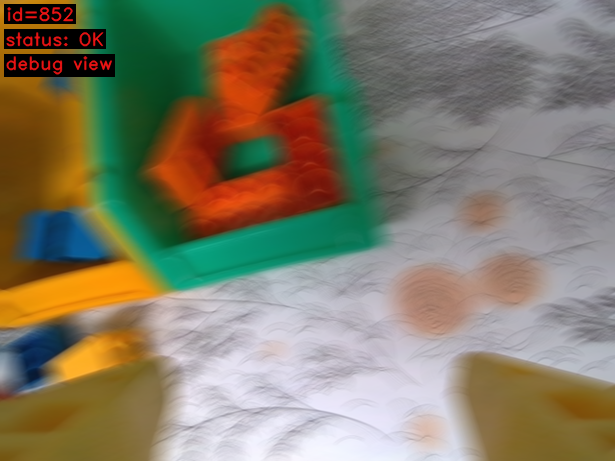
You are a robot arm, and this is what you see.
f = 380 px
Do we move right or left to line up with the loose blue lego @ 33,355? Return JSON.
{"result": "left"}
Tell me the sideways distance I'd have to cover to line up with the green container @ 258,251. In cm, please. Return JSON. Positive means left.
{"left_cm": 2.6}
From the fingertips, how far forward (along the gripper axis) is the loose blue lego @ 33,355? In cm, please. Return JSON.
{"result_cm": 11.7}
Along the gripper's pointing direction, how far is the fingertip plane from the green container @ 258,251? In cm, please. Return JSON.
{"result_cm": 9.9}
